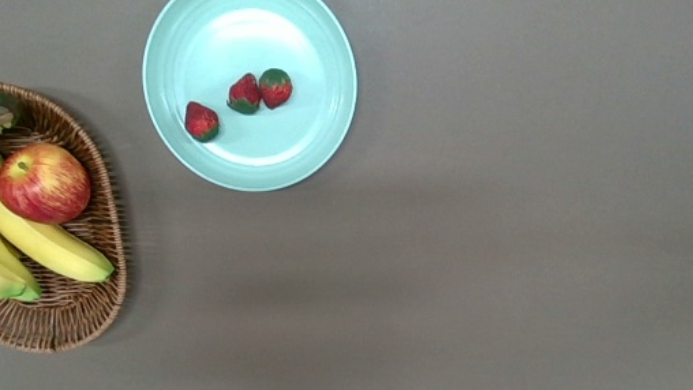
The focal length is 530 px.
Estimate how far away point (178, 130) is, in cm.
51.3
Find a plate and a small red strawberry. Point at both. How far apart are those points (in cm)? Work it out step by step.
Plate: pixel (238, 21), depth ≈ 49.0 cm
Small red strawberry: pixel (274, 82), depth ≈ 49.0 cm
Difference across the image ≈ 6.7 cm
Depth difference = 49.0 − 49.0 = 0.0 cm
Total distance = √(difference across the image² + depth difference²) = √(6.7² + 0.0²) = 6.7 cm
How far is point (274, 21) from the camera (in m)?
0.490
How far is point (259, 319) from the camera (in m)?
0.601
